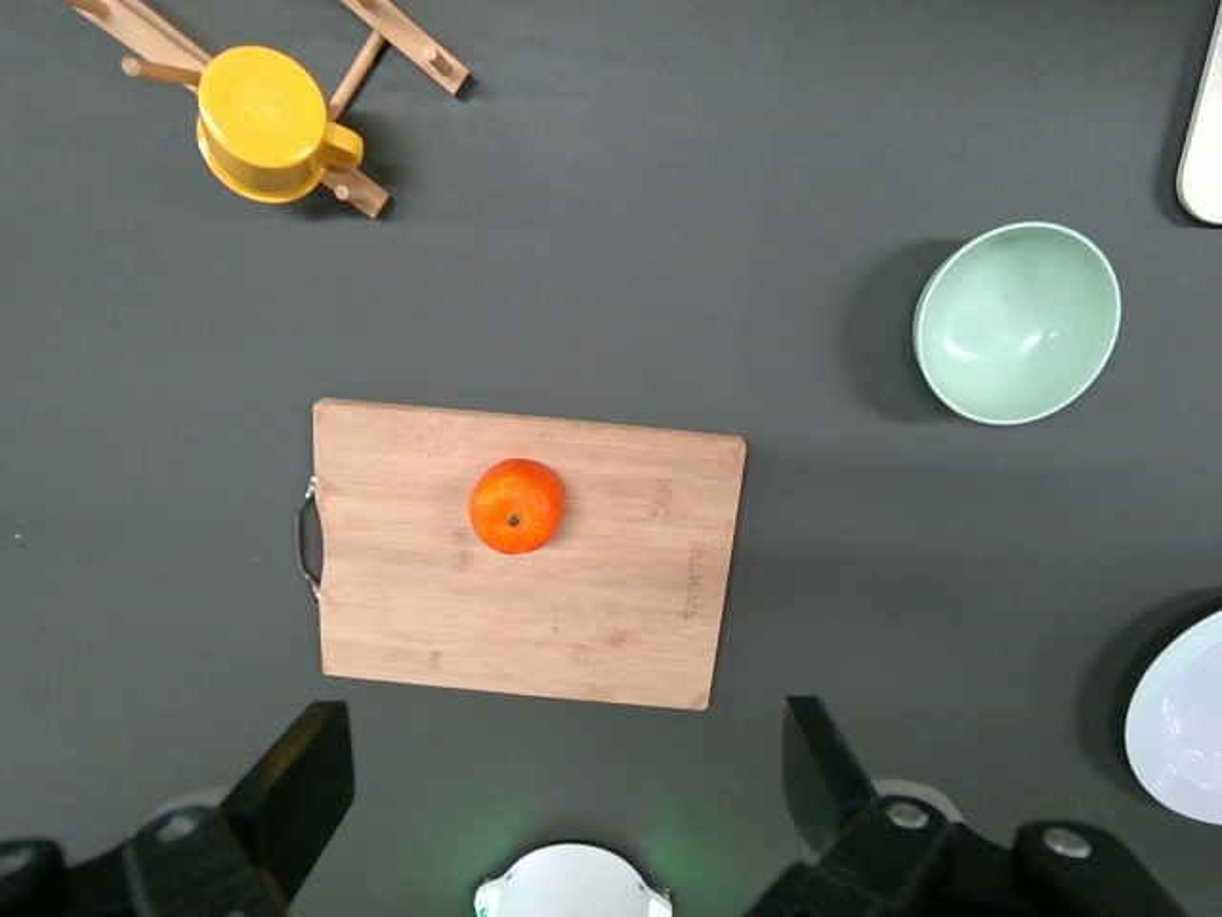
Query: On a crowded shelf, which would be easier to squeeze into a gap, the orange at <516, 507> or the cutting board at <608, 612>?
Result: The orange.
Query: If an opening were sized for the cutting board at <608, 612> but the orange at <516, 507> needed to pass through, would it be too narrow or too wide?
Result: Too wide.
